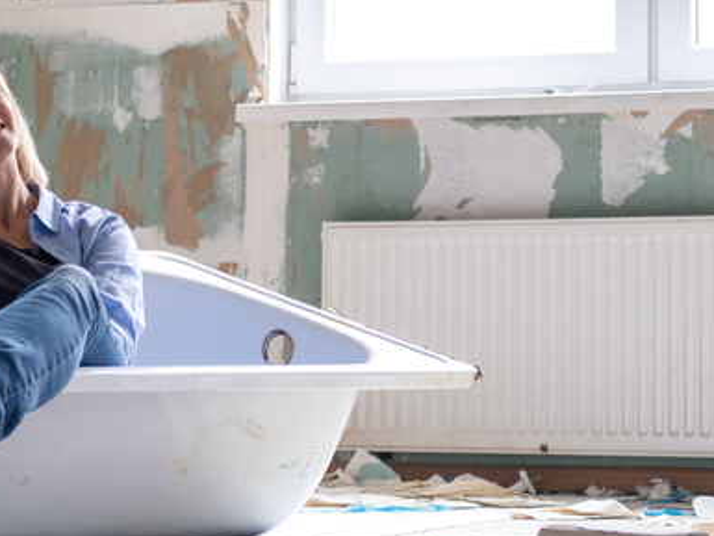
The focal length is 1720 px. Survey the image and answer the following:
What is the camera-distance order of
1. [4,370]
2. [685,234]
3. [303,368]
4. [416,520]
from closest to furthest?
[4,370] < [303,368] < [416,520] < [685,234]

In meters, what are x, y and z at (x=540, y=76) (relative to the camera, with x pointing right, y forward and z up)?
(0.42, 4.02, 0.44)

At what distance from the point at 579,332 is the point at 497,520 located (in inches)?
33.9

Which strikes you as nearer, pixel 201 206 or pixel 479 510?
pixel 479 510

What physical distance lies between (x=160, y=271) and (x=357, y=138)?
1.06 m

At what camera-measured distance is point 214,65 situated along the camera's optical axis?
13.6ft

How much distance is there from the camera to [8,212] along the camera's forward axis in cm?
268

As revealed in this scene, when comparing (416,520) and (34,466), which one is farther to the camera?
(416,520)

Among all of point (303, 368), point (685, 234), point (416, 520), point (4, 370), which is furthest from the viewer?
point (685, 234)

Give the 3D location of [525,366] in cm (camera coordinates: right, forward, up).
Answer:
(37, 385, -21)

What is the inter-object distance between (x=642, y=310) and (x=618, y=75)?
0.57 metres

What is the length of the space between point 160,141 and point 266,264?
400 millimetres

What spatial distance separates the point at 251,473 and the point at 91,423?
368 millimetres

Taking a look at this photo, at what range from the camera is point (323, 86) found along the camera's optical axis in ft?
13.7

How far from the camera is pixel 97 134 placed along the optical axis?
166 inches

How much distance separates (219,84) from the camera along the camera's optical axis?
413cm

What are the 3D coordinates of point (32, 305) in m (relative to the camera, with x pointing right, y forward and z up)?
(-0.40, 2.09, -0.05)

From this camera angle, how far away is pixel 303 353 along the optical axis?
3093mm

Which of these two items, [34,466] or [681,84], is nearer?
[34,466]

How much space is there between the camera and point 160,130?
4164 mm

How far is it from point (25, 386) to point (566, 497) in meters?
2.01

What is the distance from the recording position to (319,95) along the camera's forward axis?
13.7 ft

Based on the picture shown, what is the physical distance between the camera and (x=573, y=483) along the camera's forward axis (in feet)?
12.7
